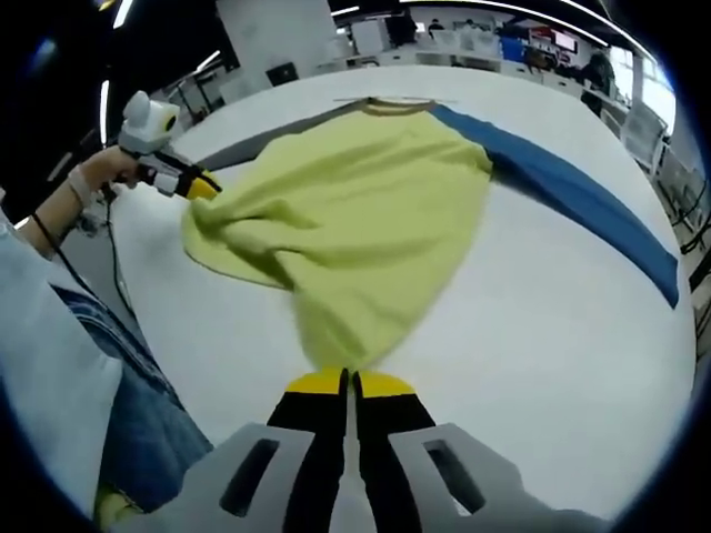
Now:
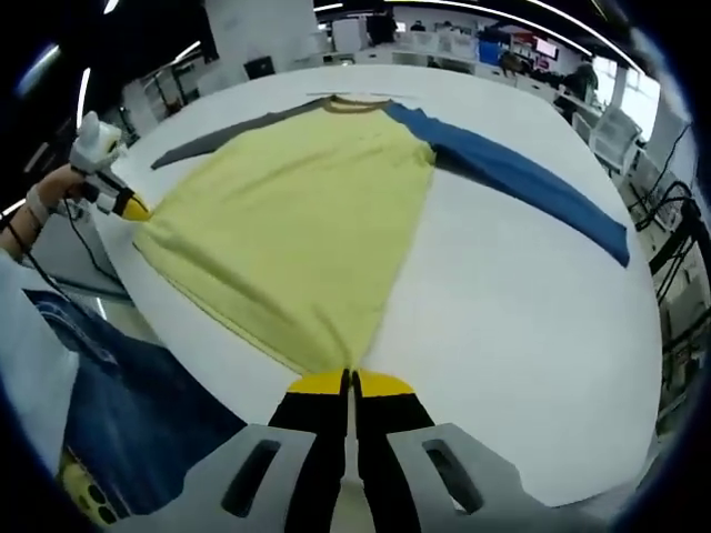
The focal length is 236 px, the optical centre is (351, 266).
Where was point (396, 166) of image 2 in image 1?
[453, 184]
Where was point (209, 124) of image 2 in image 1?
[234, 133]
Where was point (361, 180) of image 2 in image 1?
[414, 204]
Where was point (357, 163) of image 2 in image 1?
[406, 181]
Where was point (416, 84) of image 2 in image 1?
[452, 84]
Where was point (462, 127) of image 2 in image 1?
[514, 133]
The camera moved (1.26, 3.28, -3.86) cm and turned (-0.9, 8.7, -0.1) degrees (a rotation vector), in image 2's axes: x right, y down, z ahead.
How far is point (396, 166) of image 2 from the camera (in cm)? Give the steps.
In image 1: (453, 184)
Lens distortion: too large to triangulate
Depth ≈ 23.1 cm
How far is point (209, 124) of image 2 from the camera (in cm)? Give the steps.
In image 1: (234, 133)
Lens distortion: too large to triangulate
Depth ≈ 50.5 cm
